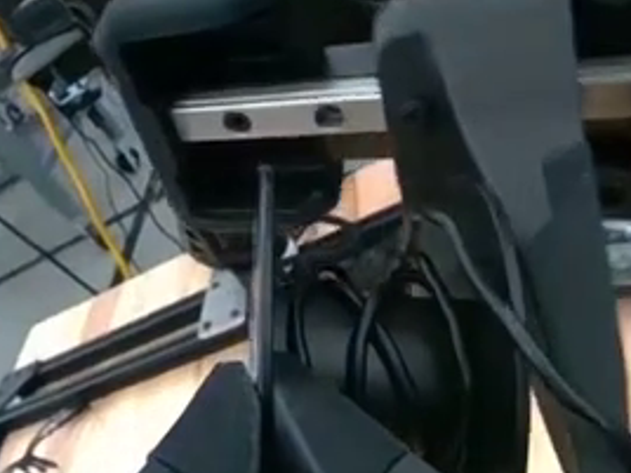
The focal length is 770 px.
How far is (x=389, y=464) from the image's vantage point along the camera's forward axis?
7.2 centimetres

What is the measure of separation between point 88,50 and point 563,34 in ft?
2.97

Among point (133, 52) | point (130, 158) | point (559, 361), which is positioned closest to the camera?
point (559, 361)

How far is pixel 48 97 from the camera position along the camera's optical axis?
103.1 centimetres

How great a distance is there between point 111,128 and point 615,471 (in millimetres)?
3483

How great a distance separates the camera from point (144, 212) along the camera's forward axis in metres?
2.87

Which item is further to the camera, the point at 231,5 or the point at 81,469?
the point at 81,469

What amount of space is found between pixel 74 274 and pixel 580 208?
9.547 feet

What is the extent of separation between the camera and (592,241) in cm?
10.9

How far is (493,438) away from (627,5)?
74mm

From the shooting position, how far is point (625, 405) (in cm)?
9.8

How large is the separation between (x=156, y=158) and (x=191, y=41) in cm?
2.9

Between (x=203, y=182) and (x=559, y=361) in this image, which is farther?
(x=203, y=182)

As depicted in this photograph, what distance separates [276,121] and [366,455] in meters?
0.10

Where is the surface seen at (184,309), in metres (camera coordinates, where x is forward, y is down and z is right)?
(0.740, 0.072, -0.130)

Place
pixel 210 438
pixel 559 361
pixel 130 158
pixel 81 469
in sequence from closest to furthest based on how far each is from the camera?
pixel 210 438 → pixel 559 361 → pixel 81 469 → pixel 130 158

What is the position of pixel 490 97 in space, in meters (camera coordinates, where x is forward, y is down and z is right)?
(0.121, -0.021, 0.026)

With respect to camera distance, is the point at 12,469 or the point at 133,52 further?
the point at 12,469

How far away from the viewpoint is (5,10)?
3.039 ft

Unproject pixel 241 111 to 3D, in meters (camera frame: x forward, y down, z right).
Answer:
(0.159, -0.026, -0.016)

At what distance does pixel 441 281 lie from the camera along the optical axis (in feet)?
0.46

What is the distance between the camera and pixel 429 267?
141 millimetres

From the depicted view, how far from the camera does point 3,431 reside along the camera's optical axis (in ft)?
2.51
